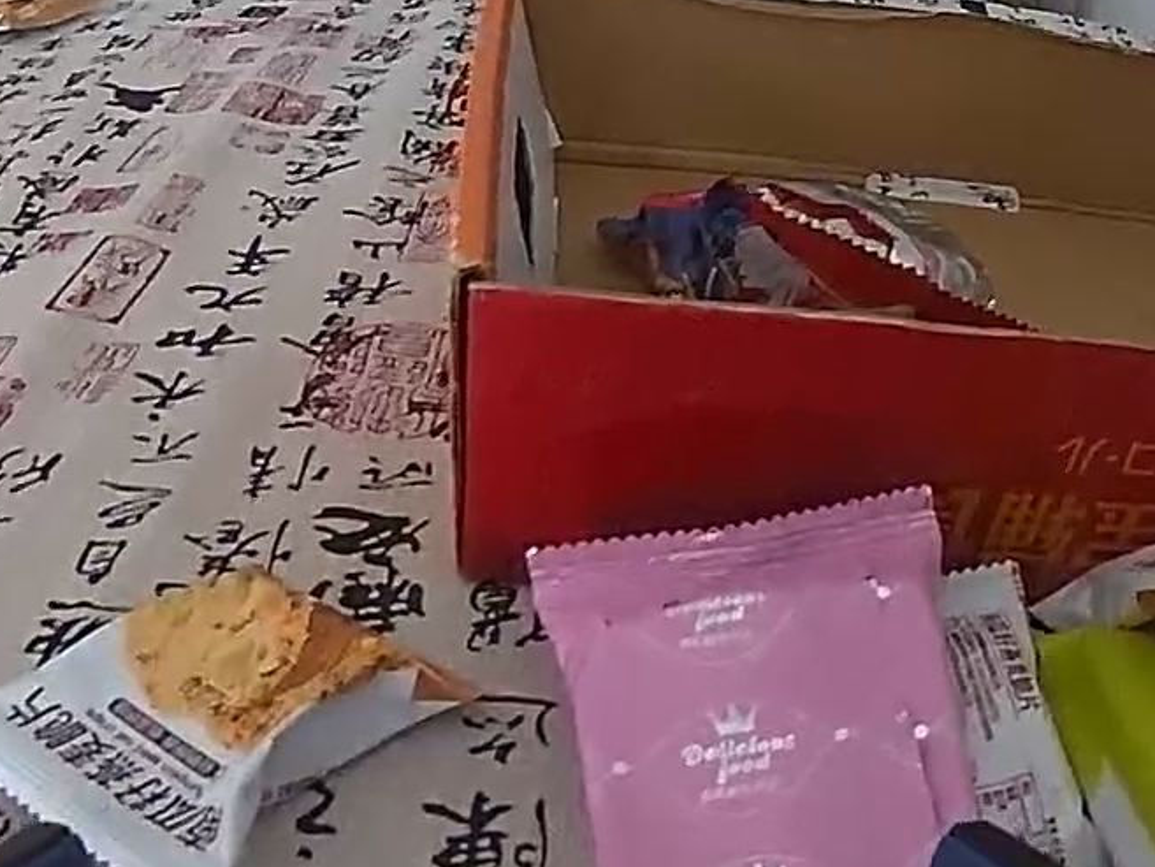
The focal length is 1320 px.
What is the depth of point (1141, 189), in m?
0.44
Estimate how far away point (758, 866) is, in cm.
18.9
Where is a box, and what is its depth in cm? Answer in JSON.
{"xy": [1080, 442], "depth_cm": 23.9}
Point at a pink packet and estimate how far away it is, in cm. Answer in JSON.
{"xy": [758, 681], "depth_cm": 21.0}
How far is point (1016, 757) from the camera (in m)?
0.21
